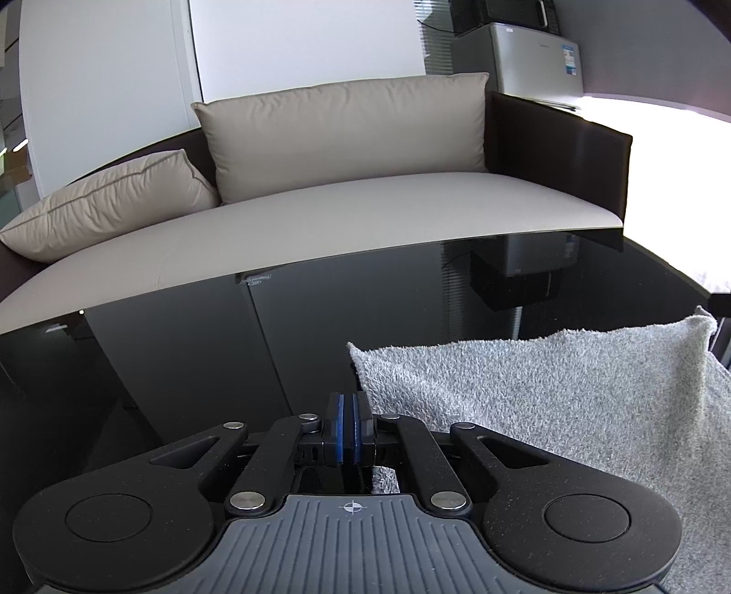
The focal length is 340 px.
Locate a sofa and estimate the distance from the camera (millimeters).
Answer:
(319, 219), 681 millimeters

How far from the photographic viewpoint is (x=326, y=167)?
999mm

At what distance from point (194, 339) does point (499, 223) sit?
539mm

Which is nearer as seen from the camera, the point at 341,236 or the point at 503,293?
the point at 503,293

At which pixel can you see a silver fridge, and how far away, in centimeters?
(538, 59), 93.3 centimeters

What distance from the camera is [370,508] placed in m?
0.060

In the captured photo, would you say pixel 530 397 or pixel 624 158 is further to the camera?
pixel 624 158

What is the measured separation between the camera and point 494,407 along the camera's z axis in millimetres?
181

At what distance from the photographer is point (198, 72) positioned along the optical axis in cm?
89.9

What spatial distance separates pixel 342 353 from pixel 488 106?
1.154 meters

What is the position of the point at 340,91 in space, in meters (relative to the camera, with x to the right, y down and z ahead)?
(-0.035, -0.726, 0.884)

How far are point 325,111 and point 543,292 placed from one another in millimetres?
927

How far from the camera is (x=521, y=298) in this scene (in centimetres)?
26.6

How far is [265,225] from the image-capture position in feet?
2.310

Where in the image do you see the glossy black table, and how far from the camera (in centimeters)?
(205, 365), 25.0 centimeters

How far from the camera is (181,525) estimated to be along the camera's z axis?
0.165ft

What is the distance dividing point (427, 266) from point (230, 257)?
0.400 m

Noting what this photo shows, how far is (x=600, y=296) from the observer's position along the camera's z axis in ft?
0.839

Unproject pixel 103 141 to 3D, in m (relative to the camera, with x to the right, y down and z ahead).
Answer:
(-0.982, -0.731, 0.945)

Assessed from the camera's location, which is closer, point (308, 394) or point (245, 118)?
point (308, 394)
